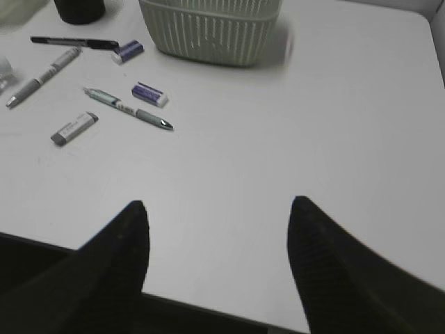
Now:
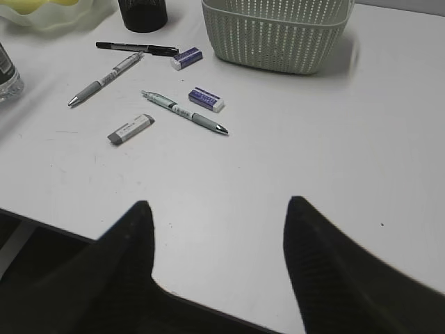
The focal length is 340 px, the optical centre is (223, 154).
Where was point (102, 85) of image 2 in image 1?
[41, 83]
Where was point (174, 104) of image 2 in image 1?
[118, 100]
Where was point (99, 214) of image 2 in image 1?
[48, 217]
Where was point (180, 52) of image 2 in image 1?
[120, 45]
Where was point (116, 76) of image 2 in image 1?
[55, 73]
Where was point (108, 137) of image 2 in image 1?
[52, 138]
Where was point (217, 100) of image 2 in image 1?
[161, 95]
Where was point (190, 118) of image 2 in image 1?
[134, 114]
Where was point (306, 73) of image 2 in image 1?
[244, 65]
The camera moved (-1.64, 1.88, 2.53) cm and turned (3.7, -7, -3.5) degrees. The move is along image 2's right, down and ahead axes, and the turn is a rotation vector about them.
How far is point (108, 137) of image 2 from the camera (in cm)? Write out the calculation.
In image 1: (52, 138)
Lens distortion: small
Without the rotation = (52, 138) rotated by (-3.7, 7, 3.5) degrees = (102, 152)
Shift in y = 152 - 137 = 15 px
Pixels from centre = 152 - 154 = -2 px
Depth = (focal length * move down - pixels from centre * move ahead) / shift = (340 * 1.88 - (-2) * 2.53) / 15 = (639.2 - (-5.06)) / 15 = 644.26 / 15 = 43.0 cm
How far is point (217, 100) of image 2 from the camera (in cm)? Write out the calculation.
In image 1: (161, 95)
Lens distortion: small
Without the rotation = (161, 95) rotated by (-3.7, 7, 3.5) degrees = (207, 116)
Shift in y = 116 - 100 = 16 px
Pixels from centre = 116 - 154 = -38 px
Depth = (focal length * move down - pixels from centre * move ahead) / shift = (340 * 1.88 - (-38) * 2.53) / 16 = (639.2 - (-96.14)) / 16 = 735.34 / 16 = 46.0 cm
